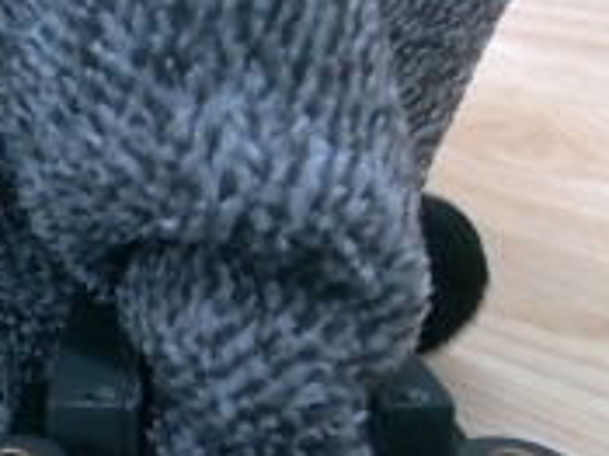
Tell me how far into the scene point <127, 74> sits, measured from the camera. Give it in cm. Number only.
6.9

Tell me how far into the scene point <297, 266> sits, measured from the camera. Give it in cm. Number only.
7.2

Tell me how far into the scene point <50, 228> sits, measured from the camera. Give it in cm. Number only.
7.8

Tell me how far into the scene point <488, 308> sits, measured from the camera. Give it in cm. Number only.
22.7

